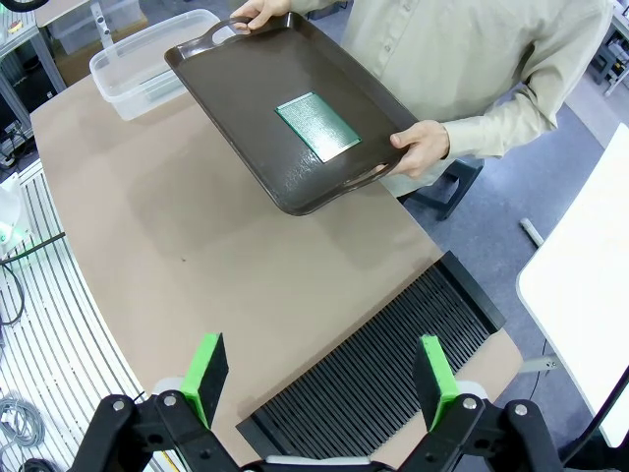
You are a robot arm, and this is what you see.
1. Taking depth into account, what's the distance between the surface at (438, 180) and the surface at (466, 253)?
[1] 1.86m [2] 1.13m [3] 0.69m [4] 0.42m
4
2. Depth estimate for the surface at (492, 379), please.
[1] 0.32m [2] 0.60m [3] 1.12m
2
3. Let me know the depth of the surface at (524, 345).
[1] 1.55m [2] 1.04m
1
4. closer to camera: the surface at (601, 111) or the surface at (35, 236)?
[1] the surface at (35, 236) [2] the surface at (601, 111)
1
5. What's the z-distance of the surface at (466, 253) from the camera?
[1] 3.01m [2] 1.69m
2
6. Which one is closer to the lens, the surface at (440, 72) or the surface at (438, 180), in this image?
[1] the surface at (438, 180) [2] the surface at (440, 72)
2
